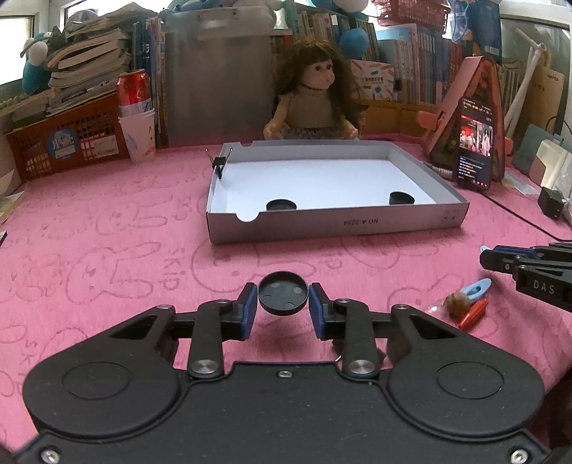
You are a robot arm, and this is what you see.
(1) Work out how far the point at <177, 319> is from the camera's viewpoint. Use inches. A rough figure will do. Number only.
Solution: 4
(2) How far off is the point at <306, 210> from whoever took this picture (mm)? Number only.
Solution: 243
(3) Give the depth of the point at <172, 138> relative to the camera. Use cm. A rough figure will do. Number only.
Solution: 51
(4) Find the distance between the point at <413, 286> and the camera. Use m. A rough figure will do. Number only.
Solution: 0.21
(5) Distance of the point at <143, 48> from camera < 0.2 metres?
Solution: no
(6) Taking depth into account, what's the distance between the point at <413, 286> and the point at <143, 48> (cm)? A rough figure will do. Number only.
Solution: 61
